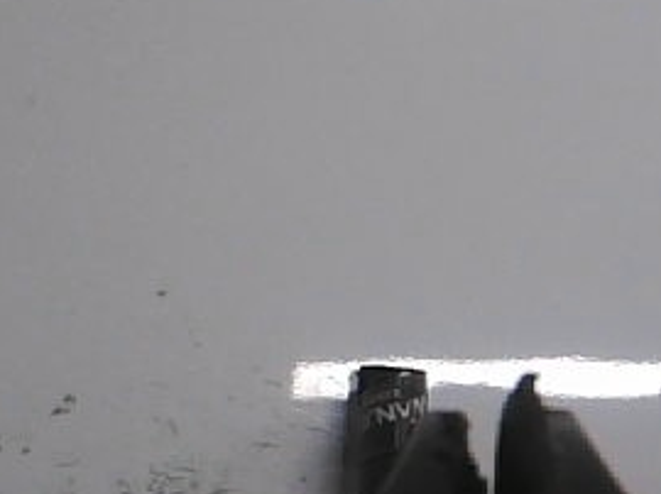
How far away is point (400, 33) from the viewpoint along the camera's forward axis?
1.296ft

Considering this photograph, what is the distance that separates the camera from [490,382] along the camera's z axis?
0.38m

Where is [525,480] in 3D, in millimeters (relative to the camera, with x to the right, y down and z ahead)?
(17, 21, 105)

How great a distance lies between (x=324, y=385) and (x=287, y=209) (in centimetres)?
5.6

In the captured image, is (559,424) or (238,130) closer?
(559,424)

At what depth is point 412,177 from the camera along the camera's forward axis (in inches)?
15.20

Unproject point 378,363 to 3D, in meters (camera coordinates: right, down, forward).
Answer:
(0.015, 0.036, 0.375)

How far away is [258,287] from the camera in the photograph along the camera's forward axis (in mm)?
374

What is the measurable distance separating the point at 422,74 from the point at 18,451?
167mm

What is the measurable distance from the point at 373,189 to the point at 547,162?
59 millimetres

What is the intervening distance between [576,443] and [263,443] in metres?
0.27

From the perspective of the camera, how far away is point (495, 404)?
378 mm

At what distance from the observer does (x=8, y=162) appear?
372 millimetres

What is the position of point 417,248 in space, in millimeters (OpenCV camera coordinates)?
(28, 0, 383)

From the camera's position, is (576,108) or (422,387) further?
(576,108)

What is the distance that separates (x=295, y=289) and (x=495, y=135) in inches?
3.28

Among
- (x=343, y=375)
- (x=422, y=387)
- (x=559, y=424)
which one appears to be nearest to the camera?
(x=559, y=424)

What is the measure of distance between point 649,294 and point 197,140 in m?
0.15

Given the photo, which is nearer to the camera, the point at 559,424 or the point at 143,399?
the point at 559,424

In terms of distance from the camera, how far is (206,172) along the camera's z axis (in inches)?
14.88

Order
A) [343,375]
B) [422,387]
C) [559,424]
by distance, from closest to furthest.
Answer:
[559,424] < [422,387] < [343,375]

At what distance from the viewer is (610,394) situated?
382mm

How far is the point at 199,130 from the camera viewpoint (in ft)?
1.25
